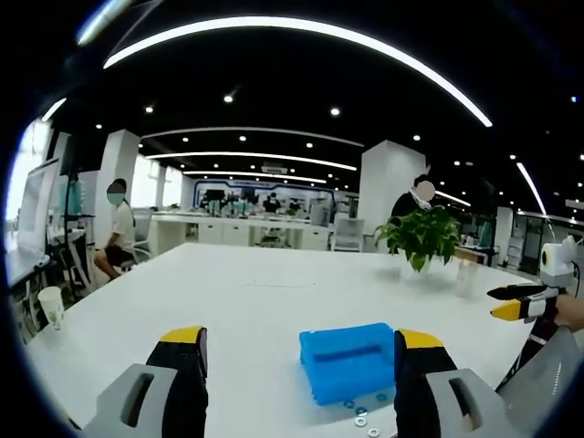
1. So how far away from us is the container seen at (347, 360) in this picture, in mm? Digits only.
274
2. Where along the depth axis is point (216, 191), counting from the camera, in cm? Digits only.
495
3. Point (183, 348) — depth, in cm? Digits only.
7
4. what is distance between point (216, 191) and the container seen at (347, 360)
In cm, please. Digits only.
551
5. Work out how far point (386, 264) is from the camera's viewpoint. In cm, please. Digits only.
102
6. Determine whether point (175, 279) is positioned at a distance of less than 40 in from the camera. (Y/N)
Y
